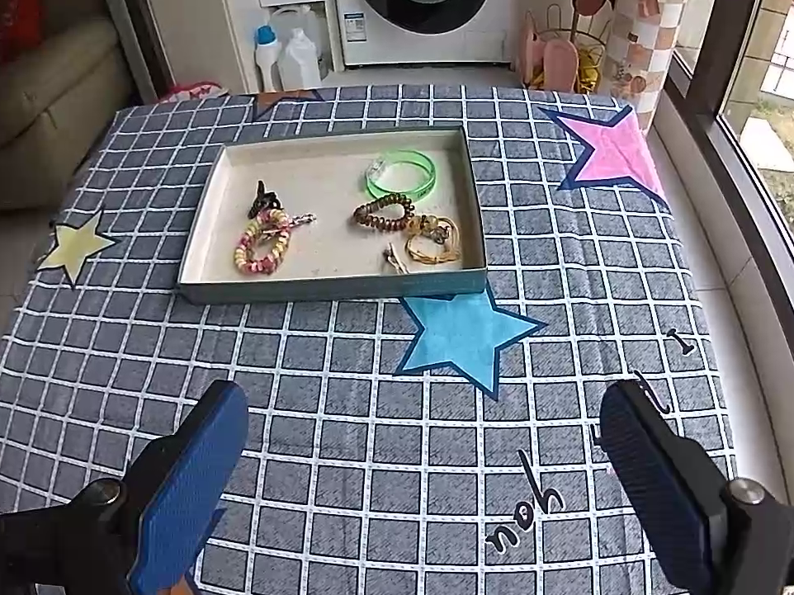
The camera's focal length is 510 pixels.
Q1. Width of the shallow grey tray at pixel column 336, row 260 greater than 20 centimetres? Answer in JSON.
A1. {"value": true}

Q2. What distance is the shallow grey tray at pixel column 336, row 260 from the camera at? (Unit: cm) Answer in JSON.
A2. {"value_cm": 49.2}

